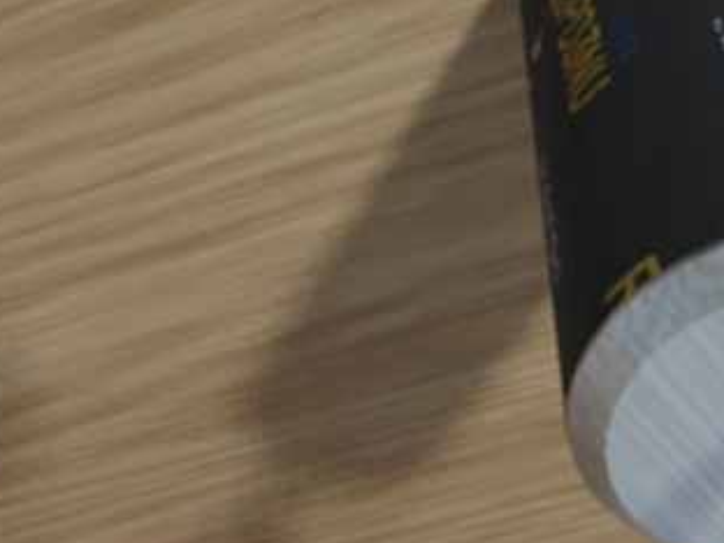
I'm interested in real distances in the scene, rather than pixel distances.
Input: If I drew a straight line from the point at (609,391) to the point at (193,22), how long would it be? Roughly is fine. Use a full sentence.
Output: The point at (609,391) and the point at (193,22) sit about 6 inches from each other.
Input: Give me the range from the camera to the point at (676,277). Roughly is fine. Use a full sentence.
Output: The point at (676,277) appears at a camera distance of 4 inches.
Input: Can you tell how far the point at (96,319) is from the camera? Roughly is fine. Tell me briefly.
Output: The scene depth at the point at (96,319) is 11 inches.
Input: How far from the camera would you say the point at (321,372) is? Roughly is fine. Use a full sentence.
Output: The point at (321,372) has a depth from the camera of 12 inches.
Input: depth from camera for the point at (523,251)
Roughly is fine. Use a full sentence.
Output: From where the picture was taken, the point at (523,251) is about 10 inches away.
